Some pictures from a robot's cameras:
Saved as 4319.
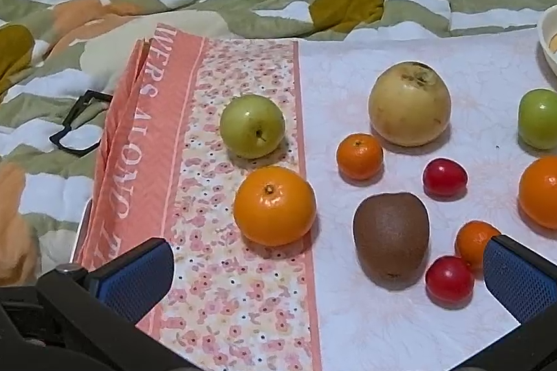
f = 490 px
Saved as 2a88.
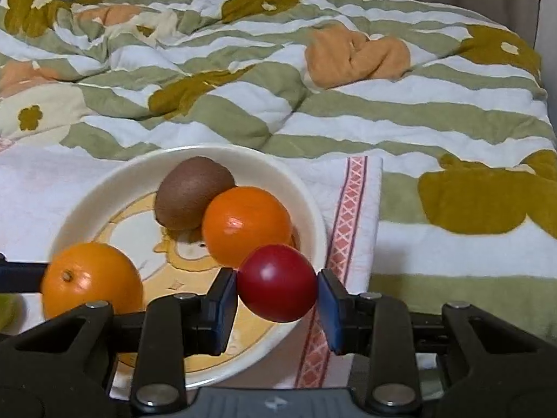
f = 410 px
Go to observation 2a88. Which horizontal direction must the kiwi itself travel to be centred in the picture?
right
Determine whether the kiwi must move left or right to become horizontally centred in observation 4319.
left
